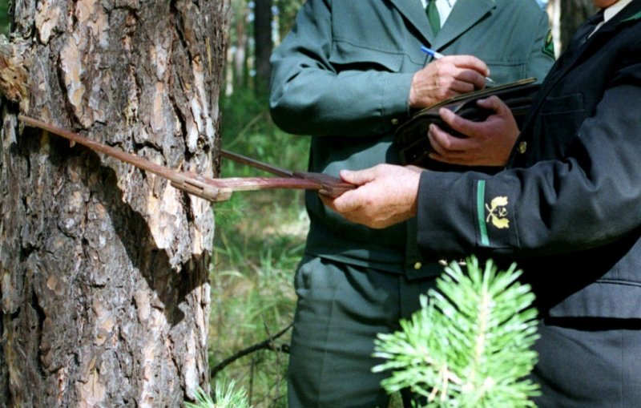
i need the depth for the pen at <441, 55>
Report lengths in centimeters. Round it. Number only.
157

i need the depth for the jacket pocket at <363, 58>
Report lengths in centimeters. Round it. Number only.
160

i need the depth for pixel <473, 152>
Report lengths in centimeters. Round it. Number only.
144

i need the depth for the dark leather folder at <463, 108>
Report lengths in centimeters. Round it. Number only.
146

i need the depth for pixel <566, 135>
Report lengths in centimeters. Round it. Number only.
126

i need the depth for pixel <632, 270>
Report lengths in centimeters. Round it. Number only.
122

